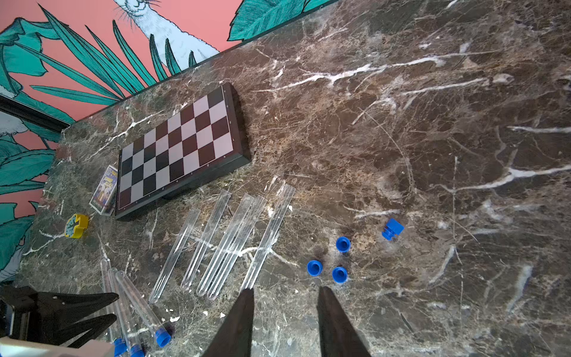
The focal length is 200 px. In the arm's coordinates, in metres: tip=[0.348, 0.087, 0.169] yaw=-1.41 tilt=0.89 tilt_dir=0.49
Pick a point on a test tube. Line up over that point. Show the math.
Test tube: at (183, 236)
Spot straight below the gripper: (332, 279)
Error right in the image ≈ -0.241 m
Error up in the image ≈ 0.054 m
Image right, in the arm's axes = (cos(yaw), sin(yaw)) = (cos(-1.41), sin(-1.41)) = (0.160, -0.987)
Image up, in the arm's axes = (-sin(yaw), cos(yaw)) = (0.987, 0.160)
Move = error right × image right + error up × image up = -0.241 × (0.160, -0.987) + 0.054 × (0.987, 0.160) = (0.015, 0.247) m
Target = tip + move = (0.348, 0.087) + (0.015, 0.247) = (0.363, 0.334) m
Distance to move = √(0.015² + 0.247²) = 0.247 m
Lined up to begin with (within 0.02 m)? 0.247 ≥ 0.02, so no
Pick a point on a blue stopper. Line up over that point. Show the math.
Blue stopper: at (314, 265)
Spot straight below the gripper: (332, 279)
Error right in the image ≈ -0.019 m
Error up in the image ≈ 0.013 m
Image right, in the arm's axes = (cos(yaw), sin(yaw)) = (cos(-1.41), sin(-1.41)) = (0.160, -0.987)
Image up, in the arm's axes = (-sin(yaw), cos(yaw)) = (0.987, 0.160)
Move = error right × image right + error up × image up = -0.019 × (0.160, -0.987) + 0.013 × (0.987, 0.160) = (0.010, 0.021) m
Target = tip + move = (0.348, 0.087) + (0.010, 0.021) = (0.358, 0.108) m
Distance to move = √(0.010² + 0.021²) = 0.023 m
Lined up to begin with (within 0.02 m)? 0.023 ≥ 0.02, so no
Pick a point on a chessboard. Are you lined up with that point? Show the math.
Chessboard: at (195, 148)
Spot straight below the gripper: (332, 279)
Error right in the image ≈ -0.207 m
Error up in the image ≈ 0.184 m
Image right, in the arm's axes = (cos(yaw), sin(yaw)) = (cos(-1.41), sin(-1.41)) = (0.160, -0.987)
Image up, in the arm's axes = (-sin(yaw), cos(yaw)) = (0.987, 0.160)
Move = error right × image right + error up × image up = -0.207 × (0.160, -0.987) + 0.184 × (0.987, 0.160) = (0.148, 0.234) m
Target = tip + move = (0.348, 0.087) + (0.148, 0.234) = (0.496, 0.321) m
Distance to move = √(0.148² + 0.234²) = 0.277 m
Lined up (within 0.02 m)? 0.277 ≥ 0.02, so no
